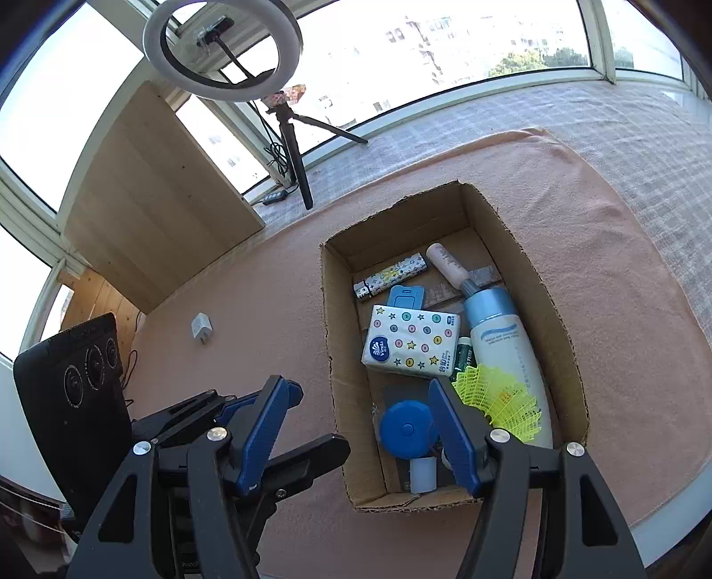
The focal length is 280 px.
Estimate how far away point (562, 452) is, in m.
0.060
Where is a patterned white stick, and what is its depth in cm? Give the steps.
Location: (392, 279)
Opposite edges: (356, 294), (425, 260)
Apparent size = √((425 - 356)² + (294 - 260)²) = 77 px
Physical size ≈ 8.2 cm
Distance = focal length × physical size / apparent size = 280 × 8.2 / 77 = 29.8 cm
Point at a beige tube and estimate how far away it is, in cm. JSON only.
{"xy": [450, 267], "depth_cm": 24.3}
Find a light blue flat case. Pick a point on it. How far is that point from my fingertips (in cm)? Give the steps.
Where the fingertips would meet: pixel (359, 384), depth ≈ 12.9 cm
Light blue flat case: pixel (405, 299), depth ≈ 27.0 cm
Ahead = object depth - fingertip depth = 27.0 - 12.9 = 14.1 cm
Right of the fingertips ≈ 4.7 cm
Down from the fingertips ≈ -4.6 cm
Distance = √(ahead² + right² + down²) = √(14.1² + 4.7² + (-4.6)²) = 15.6 cm
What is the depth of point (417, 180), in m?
0.362
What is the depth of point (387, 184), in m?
0.387
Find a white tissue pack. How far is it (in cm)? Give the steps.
Location: (412, 341)
Opposite edges: (366, 336), (456, 347)
Apparent size = √((456 - 366)² + (347 - 336)²) = 91 px
Physical size ≈ 7.4 cm
Distance = focal length × physical size / apparent size = 280 × 7.4 / 91 = 22.8 cm
